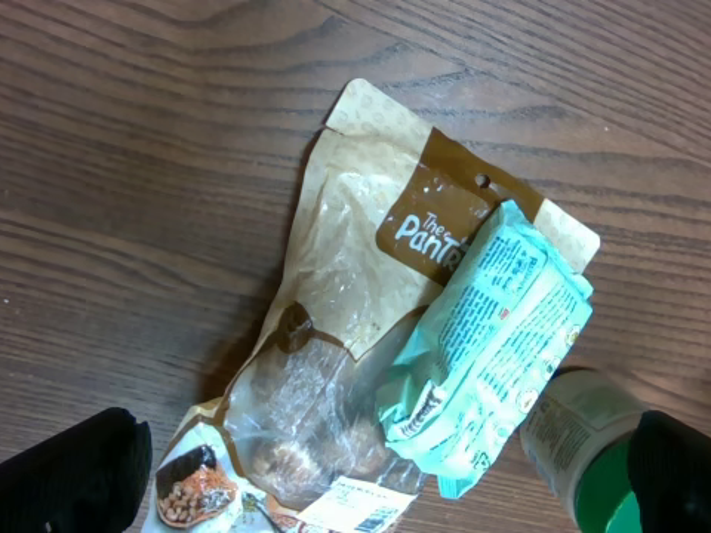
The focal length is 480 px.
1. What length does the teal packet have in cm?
12 cm
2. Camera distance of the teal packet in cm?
21 cm
